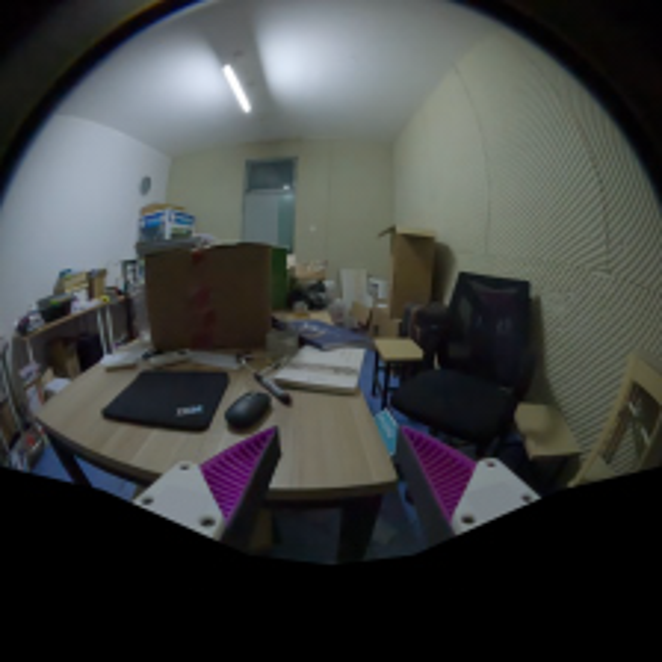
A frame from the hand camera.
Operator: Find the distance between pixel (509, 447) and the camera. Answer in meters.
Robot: Its depth is about 0.968 meters.
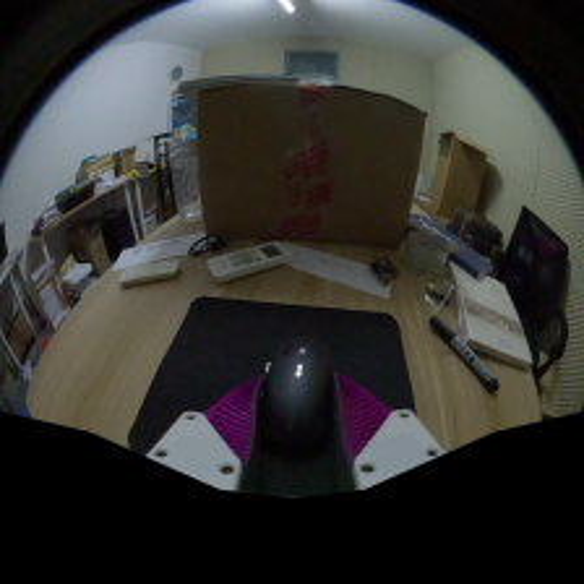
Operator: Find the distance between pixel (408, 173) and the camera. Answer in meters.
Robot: Its depth is about 0.330 meters.
